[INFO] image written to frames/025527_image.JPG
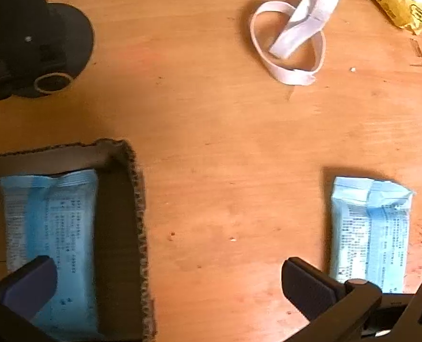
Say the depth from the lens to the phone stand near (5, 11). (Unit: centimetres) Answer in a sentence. The camera sees the phone stand near (5, 11) at a depth of 17.4 centimetres.
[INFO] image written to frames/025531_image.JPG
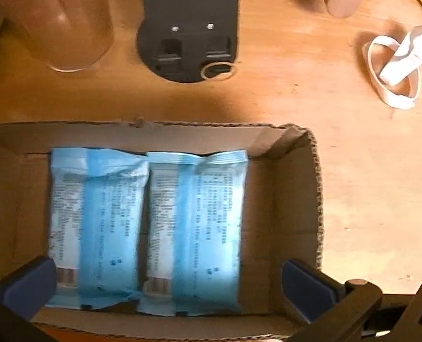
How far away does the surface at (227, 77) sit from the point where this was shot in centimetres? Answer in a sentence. The distance between the lens and the surface at (227, 77) is 30.6 centimetres.
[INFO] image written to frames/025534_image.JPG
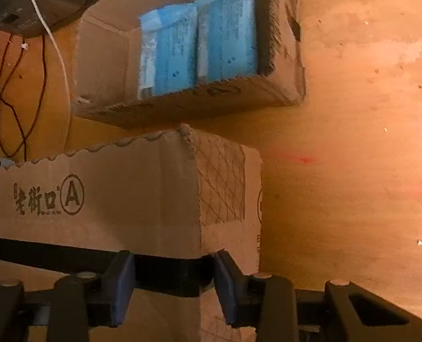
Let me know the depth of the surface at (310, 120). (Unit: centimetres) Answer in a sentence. From where the picture was taken, the surface at (310, 120) is about 30.2 centimetres away.
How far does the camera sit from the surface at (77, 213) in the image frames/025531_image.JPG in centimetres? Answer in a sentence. Seen from the camera, the surface at (77, 213) in the image frames/025531_image.JPG lies at a depth of 25.4 centimetres.
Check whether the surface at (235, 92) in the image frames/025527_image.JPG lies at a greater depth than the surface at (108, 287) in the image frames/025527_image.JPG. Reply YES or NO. YES
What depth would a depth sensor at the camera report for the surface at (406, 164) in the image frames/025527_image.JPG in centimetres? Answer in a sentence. Seen from the camera, the surface at (406, 164) in the image frames/025527_image.JPG lies at a depth of 28.6 centimetres.
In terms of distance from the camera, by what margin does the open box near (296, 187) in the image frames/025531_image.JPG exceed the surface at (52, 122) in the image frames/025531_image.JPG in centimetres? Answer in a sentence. With the surface at (52, 122) in the image frames/025531_image.JPG set to zero depth, the open box near (296, 187) in the image frames/025531_image.JPG sits at 3.5 centimetres.
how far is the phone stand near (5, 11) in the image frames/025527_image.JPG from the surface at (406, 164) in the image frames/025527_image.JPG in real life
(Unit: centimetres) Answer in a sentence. The vector from the surface at (406, 164) in the image frames/025527_image.JPG to the phone stand near (5, 11) in the image frames/025527_image.JPG has a length of 33.3 centimetres.
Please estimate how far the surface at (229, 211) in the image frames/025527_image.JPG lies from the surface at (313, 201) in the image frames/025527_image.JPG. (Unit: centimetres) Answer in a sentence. The surface at (229, 211) in the image frames/025527_image.JPG and the surface at (313, 201) in the image frames/025527_image.JPG are 6.8 centimetres apart.
